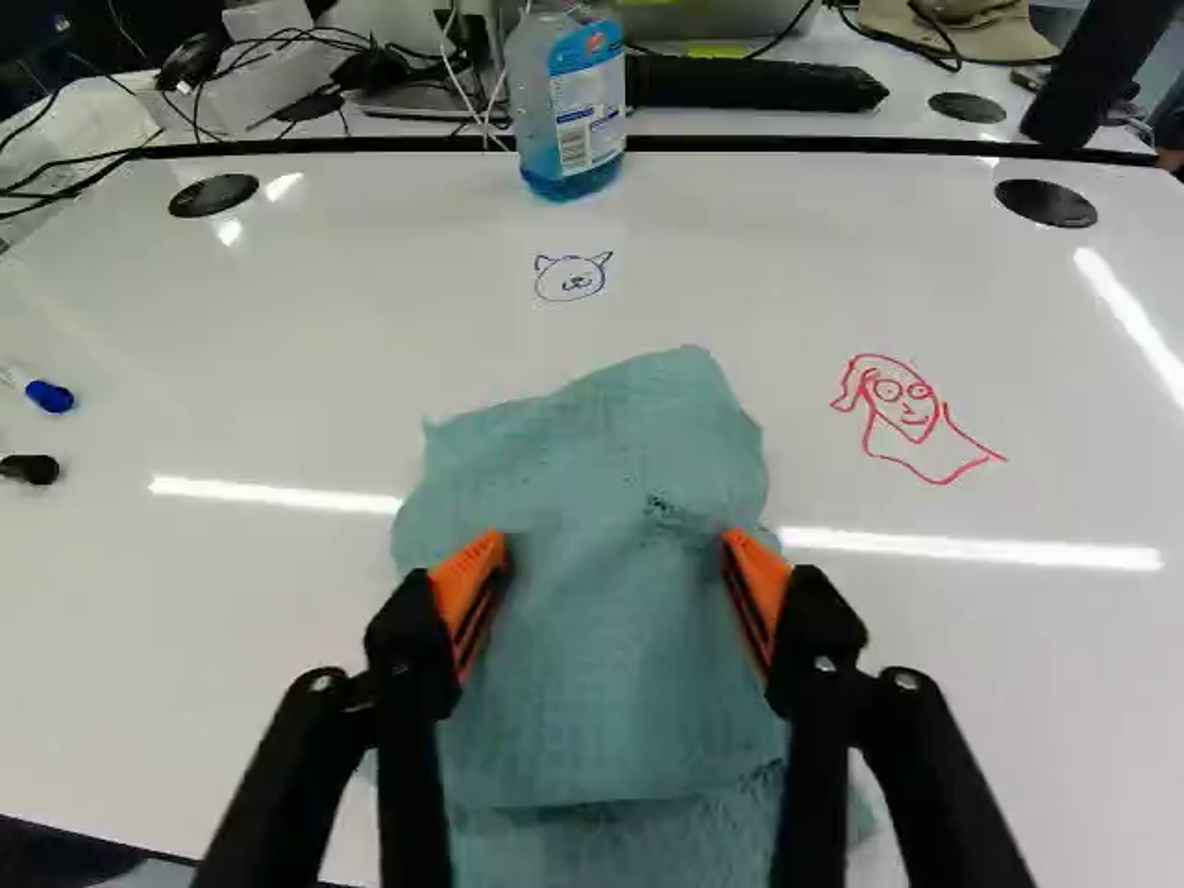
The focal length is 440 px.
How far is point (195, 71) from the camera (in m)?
0.498
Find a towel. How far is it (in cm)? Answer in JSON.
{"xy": [611, 685], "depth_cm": 15.2}
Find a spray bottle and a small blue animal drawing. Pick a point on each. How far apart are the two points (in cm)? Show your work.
Spray bottle: pixel (568, 102), depth ≈ 36.3 cm
Small blue animal drawing: pixel (568, 276), depth ≈ 35.5 cm
Offset across the image ≈ 14.9 cm
Depth offset = 36.3 - 35.5 = 0.8 cm
Distance = √(offset across the image² + depth offset²) = √(14.9² + 0.8²) = 14.9 cm
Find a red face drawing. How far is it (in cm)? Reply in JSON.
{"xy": [900, 402], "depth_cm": 27.3}
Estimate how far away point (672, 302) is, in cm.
33.4
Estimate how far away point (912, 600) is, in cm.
20.5
